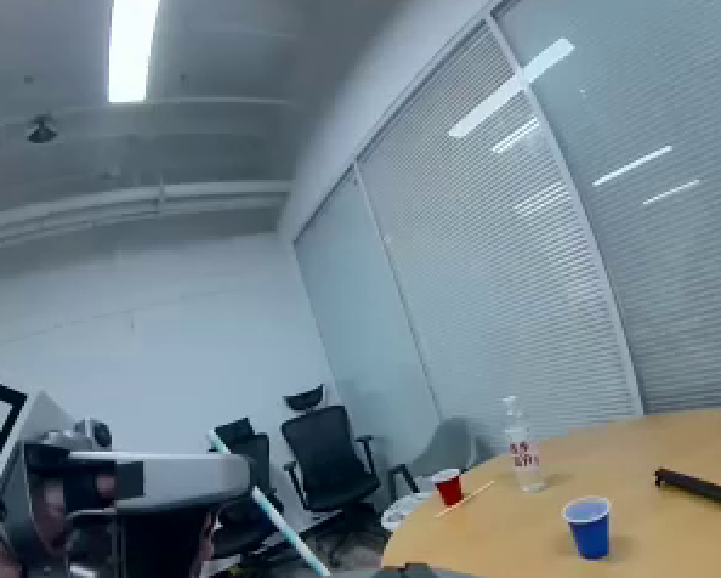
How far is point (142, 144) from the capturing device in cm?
288.0

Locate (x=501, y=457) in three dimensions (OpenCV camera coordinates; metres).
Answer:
(0.431, 0.505, 0.982)

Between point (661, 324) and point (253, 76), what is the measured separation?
3.18 meters

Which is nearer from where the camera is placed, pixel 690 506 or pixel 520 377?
pixel 690 506

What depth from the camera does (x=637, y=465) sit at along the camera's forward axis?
595mm

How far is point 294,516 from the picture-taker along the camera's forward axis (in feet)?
8.01

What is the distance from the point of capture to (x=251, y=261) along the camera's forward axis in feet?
10.19

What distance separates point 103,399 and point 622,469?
9.825 ft

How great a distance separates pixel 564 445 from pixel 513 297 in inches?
27.26

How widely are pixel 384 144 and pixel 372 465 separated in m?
2.10

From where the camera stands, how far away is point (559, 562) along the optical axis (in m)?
0.39

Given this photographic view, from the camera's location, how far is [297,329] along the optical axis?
3.03 metres

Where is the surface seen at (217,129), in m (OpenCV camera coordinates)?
(-1.144, -1.303, 2.953)

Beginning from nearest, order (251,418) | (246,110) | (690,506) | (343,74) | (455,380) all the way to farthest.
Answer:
(690,506)
(455,380)
(343,74)
(251,418)
(246,110)

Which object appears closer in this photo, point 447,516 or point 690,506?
point 690,506

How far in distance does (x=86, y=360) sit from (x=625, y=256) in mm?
3197

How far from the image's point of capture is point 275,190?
302.1 centimetres

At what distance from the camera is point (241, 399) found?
268.7cm

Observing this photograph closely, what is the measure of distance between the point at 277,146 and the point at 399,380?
222.4 centimetres

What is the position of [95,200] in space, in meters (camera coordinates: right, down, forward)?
(-1.794, -0.684, 2.356)

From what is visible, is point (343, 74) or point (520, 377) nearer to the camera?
point (520, 377)

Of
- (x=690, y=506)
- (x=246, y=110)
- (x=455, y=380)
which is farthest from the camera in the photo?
(x=246, y=110)

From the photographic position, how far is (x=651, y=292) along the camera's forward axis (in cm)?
97.7
